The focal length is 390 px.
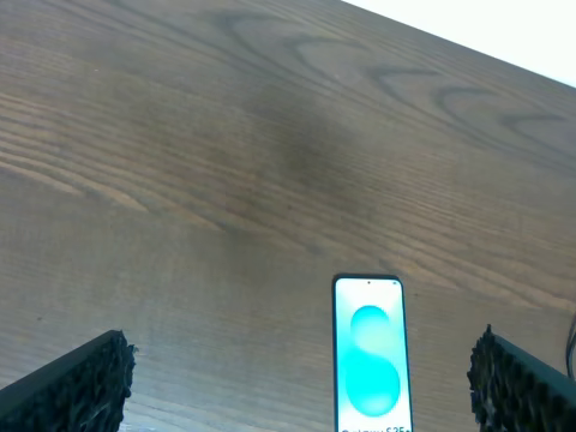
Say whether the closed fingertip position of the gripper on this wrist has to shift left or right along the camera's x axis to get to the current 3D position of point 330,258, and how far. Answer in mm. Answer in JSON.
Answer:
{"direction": "right", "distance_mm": 41}

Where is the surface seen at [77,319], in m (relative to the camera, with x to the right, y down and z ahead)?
(-0.180, 0.089, 0.341)

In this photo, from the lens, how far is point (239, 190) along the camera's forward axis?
406 mm

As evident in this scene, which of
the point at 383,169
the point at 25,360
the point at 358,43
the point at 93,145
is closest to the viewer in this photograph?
the point at 25,360

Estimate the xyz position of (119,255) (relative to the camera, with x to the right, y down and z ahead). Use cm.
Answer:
(-15.4, 3.6, 36.3)

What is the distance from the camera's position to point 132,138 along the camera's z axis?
1.313 feet

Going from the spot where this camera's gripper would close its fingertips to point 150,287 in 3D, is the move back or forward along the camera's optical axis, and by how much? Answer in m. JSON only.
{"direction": "forward", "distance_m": 0.265}

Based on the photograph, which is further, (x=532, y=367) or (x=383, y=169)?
(x=383, y=169)

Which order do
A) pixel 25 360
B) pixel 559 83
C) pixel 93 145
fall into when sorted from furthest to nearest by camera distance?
pixel 559 83 → pixel 93 145 → pixel 25 360

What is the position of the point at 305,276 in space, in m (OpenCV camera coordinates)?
(0.018, 0.061, 0.392)

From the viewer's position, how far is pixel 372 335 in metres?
0.38

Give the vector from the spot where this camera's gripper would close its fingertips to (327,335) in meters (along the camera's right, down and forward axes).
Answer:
(0.035, 0.083, 0.284)

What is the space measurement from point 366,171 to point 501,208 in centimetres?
18.0

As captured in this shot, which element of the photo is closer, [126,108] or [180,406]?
[180,406]

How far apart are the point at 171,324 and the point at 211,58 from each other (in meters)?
0.29

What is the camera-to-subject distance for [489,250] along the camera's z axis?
446 millimetres

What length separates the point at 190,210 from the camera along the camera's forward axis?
38.9cm

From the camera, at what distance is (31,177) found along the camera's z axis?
1.210 feet

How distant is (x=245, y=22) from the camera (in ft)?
1.55

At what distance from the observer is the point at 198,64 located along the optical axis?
442mm

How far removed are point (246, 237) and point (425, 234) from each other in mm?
201

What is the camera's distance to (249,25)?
47.3cm

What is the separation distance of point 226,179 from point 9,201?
0.638ft

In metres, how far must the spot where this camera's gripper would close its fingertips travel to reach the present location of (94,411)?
0.05

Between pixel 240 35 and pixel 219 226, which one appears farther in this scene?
pixel 240 35

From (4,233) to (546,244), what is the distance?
0.58 metres

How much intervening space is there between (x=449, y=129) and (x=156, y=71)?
0.36m
